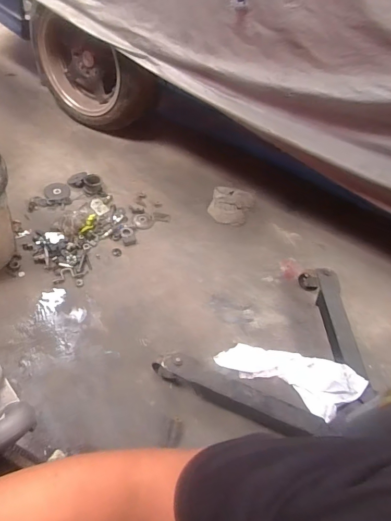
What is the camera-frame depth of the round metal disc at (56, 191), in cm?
142.9
